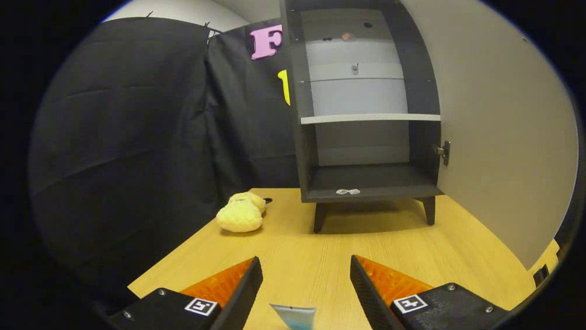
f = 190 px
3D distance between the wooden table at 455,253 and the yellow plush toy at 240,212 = 174 mm
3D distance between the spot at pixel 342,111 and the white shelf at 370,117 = 84 mm
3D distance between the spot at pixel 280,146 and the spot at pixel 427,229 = 240 mm
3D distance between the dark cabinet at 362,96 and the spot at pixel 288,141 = 146 mm
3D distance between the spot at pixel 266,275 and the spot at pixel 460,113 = 168 mm
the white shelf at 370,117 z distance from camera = 112 mm
